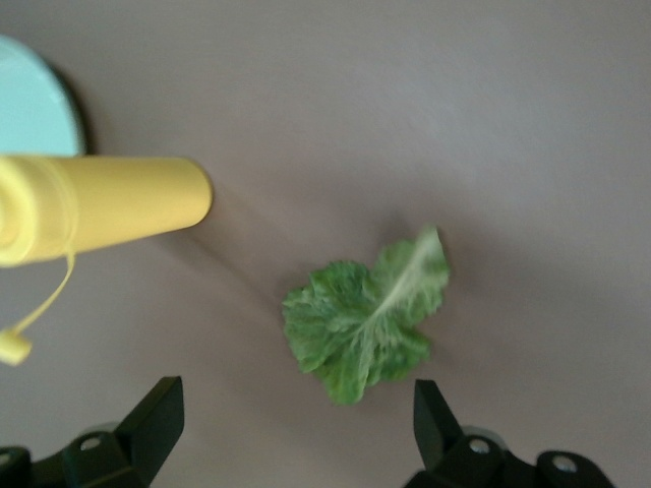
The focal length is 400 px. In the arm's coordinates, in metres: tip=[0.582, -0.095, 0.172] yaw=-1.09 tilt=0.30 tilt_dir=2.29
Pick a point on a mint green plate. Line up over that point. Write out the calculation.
Mint green plate: at (39, 119)
Where the gripper would land: (370, 283)
Offset right in the picture ≈ -0.334 m
Offset up in the picture ≈ 0.144 m
Picture right, in the arm's axes = (cos(yaw), sin(yaw)) = (cos(-1.09), sin(-1.09)) = (0.462, -0.887)
Picture up, in the arm's axes = (-sin(yaw), cos(yaw)) = (0.887, 0.462)
Move = offset right × picture right + offset up × picture up = -0.334 × (0.462, -0.887) + 0.144 × (0.887, 0.462) = (-0.027, 0.363) m
New position = tip + move = (0.582, -0.095) + (-0.027, 0.363) = (0.555, 0.268) m
Length of the move = √((-0.027)² + 0.363²) = 0.364 m
Lined up before moving (within 0.02 m)? 0.364 ≥ 0.02, so no
